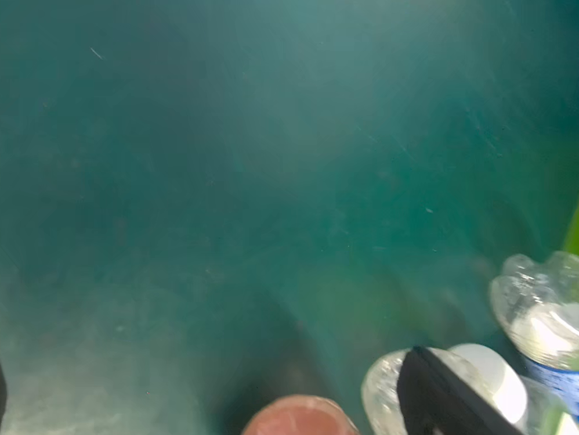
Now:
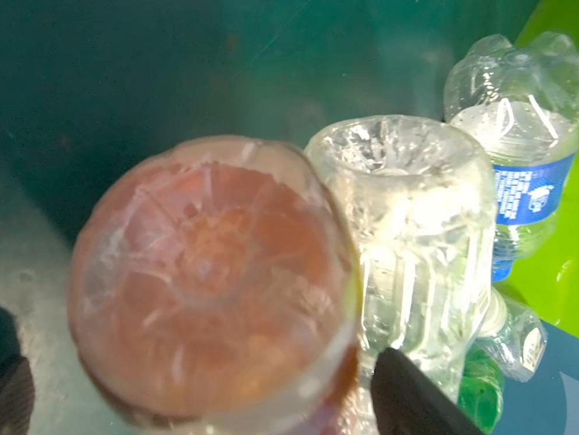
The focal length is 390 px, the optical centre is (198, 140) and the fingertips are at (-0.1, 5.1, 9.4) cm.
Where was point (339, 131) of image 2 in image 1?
[388, 363]
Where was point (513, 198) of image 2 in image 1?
out of view
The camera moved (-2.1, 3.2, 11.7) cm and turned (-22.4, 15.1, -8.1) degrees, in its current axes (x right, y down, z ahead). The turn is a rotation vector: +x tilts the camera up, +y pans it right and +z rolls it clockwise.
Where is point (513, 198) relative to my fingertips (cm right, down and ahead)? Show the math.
Same point in image 1: out of view, so can't triangulate
Depth ≈ 20.6 cm
Right of the camera ≈ 16.7 cm
Down from the camera ≈ 2.8 cm
Offset = (right, down, depth) − fingertips = (16.7, 2.8, 20.6) − (-0.1, 5.1, 9.4) = (16.8, -2.3, 11.2) cm
If I closed now, would that point be between the fingertips? no
